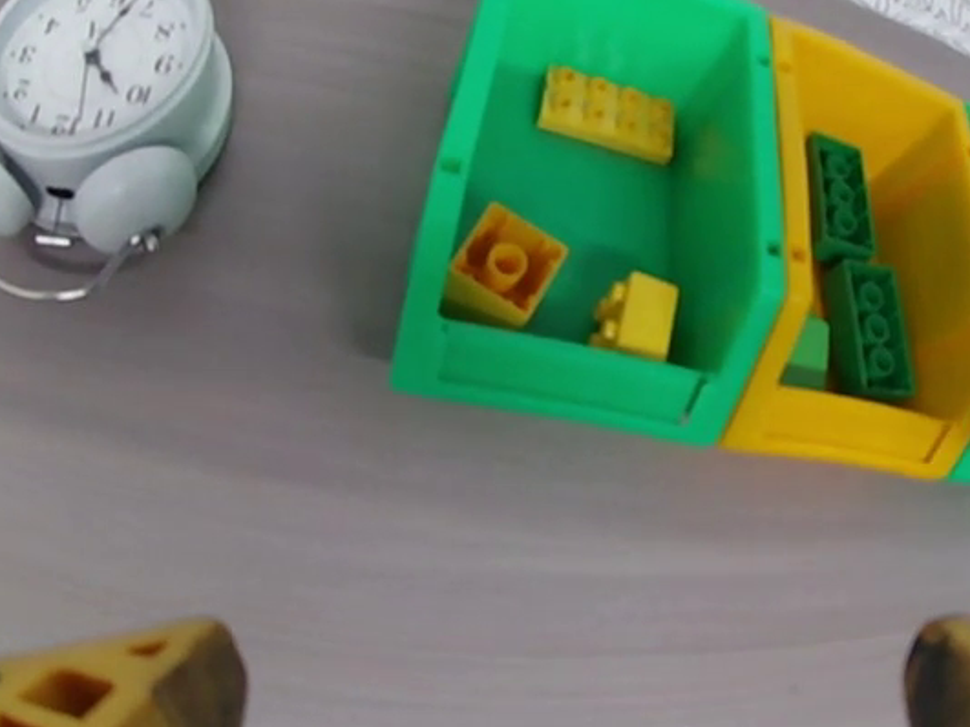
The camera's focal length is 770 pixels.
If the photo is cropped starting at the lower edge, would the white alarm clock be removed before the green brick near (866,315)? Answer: no
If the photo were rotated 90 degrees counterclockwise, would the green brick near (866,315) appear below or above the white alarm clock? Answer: above
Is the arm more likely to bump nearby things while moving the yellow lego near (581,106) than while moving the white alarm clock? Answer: no
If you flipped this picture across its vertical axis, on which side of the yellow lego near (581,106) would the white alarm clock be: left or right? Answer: right
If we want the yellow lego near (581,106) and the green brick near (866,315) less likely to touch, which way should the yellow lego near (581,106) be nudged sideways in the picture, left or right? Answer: left
